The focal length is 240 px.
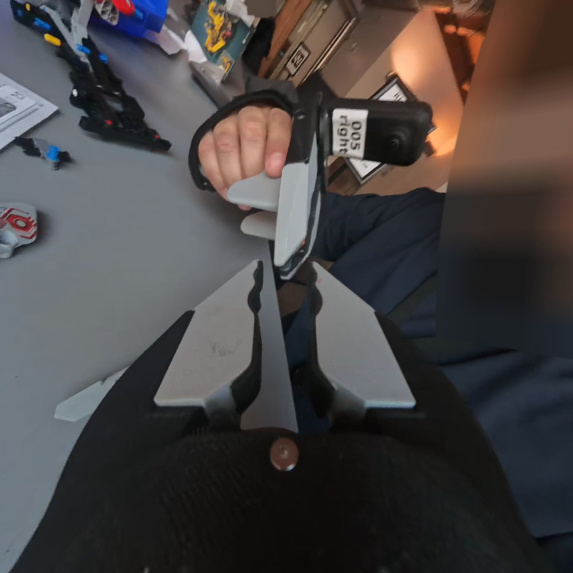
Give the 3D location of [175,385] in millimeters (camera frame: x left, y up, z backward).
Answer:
(31, -28, -67)

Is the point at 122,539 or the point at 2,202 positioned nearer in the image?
the point at 122,539

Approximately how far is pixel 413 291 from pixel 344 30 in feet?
22.826

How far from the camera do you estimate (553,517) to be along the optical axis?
173mm

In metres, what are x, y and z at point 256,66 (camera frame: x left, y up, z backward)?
(0.253, 1.841, -2.008)

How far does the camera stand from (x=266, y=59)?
2604 millimetres

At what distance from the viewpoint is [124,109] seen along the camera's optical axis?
9.60 inches

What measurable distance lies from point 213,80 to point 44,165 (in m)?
0.552

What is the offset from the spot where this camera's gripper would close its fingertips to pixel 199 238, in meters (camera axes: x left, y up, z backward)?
(0.087, 0.033, -0.088)

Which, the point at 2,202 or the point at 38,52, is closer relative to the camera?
the point at 2,202

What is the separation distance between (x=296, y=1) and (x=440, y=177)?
341.2 cm

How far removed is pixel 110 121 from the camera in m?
0.213

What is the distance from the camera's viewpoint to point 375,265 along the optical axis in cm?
33.6

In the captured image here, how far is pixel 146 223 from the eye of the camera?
0.666 ft

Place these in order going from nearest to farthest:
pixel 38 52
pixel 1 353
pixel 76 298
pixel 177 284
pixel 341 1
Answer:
pixel 1 353, pixel 76 298, pixel 177 284, pixel 38 52, pixel 341 1

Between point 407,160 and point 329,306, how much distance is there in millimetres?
181

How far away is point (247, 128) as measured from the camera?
178 millimetres

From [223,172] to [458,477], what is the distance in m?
0.215

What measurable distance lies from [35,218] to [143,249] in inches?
2.38

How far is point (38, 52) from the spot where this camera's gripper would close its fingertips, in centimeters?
31.8

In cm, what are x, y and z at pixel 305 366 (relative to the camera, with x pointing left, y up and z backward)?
(-2.5, -10.5, -31.5)

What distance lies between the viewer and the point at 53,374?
0.113 meters

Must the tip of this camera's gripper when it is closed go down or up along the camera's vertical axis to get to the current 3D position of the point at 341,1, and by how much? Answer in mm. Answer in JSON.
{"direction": "up", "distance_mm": 5579}

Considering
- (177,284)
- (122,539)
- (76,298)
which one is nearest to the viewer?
(122,539)

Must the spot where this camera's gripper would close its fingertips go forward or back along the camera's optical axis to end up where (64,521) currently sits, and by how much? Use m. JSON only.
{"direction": "back", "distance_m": 0.108}

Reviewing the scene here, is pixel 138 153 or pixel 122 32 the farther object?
pixel 122 32

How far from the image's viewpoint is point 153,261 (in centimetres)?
18.7
